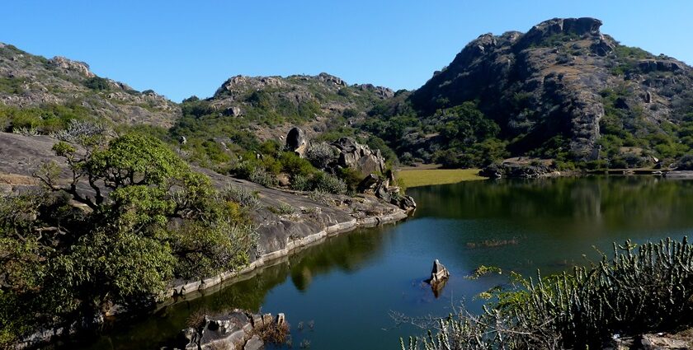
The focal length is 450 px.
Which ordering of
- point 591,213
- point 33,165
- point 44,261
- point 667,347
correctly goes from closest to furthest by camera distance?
1. point 667,347
2. point 44,261
3. point 33,165
4. point 591,213

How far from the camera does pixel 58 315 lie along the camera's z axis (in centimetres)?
2361

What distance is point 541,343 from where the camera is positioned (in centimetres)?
1133

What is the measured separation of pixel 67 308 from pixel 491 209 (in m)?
56.8

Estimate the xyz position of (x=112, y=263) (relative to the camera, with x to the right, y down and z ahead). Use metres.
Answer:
(-11.47, 4.33, 21.91)

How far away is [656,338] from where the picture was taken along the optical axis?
36.7 feet

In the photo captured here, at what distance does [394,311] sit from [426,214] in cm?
3985

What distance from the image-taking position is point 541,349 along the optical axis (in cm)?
1148

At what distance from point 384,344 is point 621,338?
1266 centimetres

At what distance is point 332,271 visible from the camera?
124ft

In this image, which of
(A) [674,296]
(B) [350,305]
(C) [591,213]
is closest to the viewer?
(A) [674,296]

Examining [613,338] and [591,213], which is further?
[591,213]

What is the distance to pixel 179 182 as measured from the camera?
3688 cm

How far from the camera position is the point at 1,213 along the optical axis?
74.2 feet

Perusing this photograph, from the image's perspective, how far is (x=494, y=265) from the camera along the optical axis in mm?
35594

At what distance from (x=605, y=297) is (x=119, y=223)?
22192mm

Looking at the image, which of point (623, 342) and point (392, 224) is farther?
point (392, 224)

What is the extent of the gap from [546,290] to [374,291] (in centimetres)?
1548

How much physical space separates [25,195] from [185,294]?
11558 mm

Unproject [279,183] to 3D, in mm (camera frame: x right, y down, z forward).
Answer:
(-10430, 1280, 69312)

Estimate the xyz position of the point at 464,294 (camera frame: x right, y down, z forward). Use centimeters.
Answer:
(777, 790, 2952)

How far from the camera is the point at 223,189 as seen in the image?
46.3 m

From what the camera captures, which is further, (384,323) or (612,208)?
(612,208)
